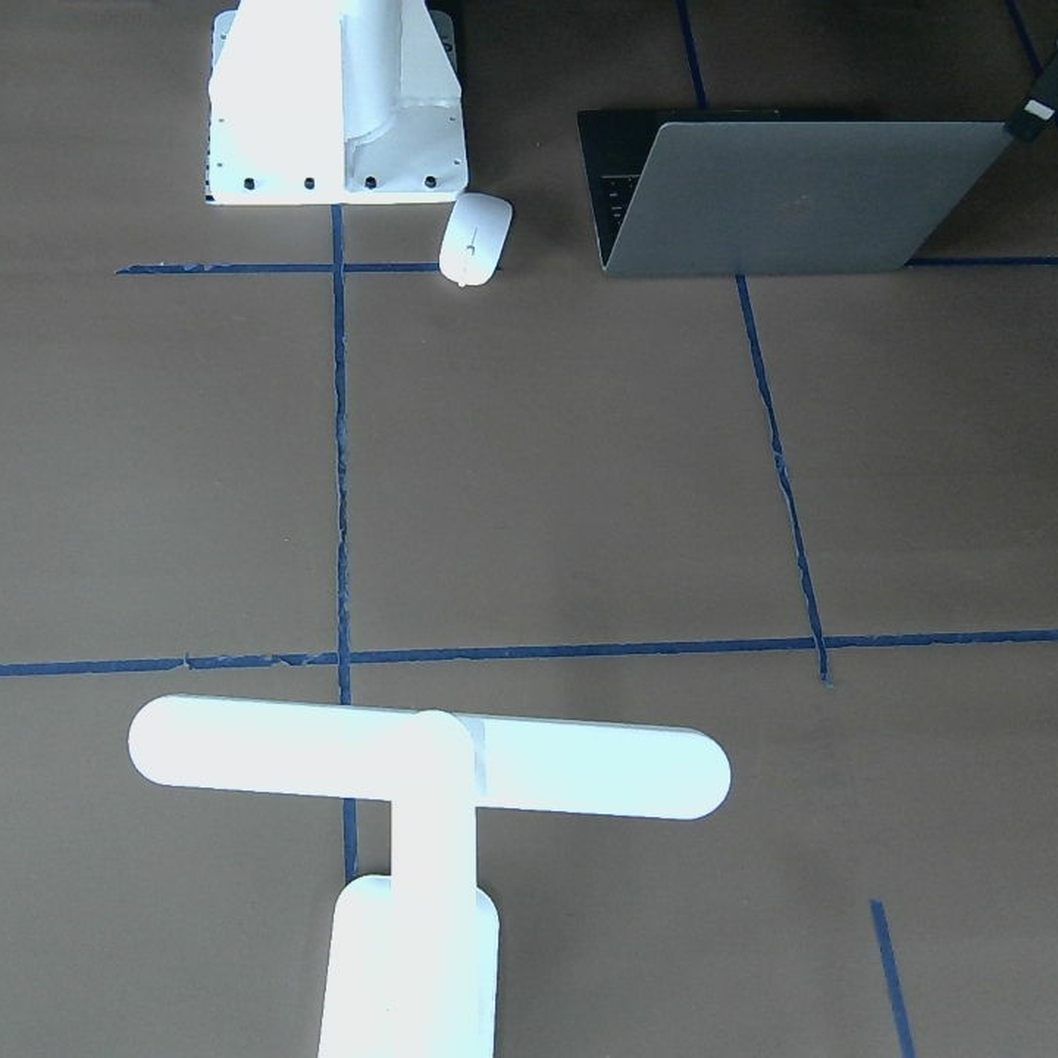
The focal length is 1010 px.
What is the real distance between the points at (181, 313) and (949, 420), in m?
0.74
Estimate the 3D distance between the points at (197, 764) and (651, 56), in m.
0.99
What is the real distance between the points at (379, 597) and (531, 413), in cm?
23.0
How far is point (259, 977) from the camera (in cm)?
73.5
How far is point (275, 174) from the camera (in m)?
1.02
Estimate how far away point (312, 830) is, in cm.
77.9
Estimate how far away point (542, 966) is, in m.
0.75
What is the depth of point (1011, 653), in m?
0.86
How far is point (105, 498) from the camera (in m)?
0.89
